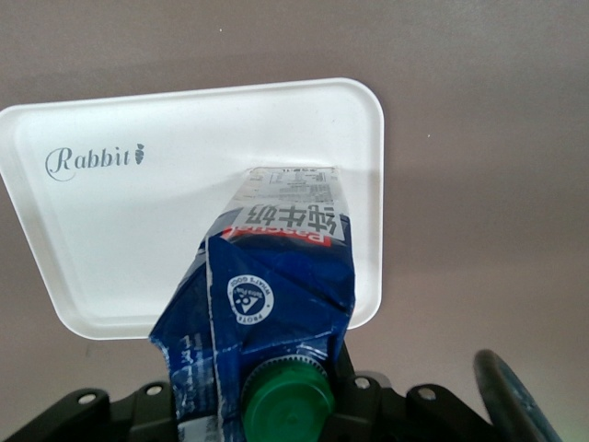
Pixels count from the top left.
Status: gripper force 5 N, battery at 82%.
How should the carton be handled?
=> Grip it gently and keep it upright so it doesn't get crushed or leak.
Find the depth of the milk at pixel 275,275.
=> 12.3 centimetres
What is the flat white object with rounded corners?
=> A tray
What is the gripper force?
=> 5 N
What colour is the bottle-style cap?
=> Green
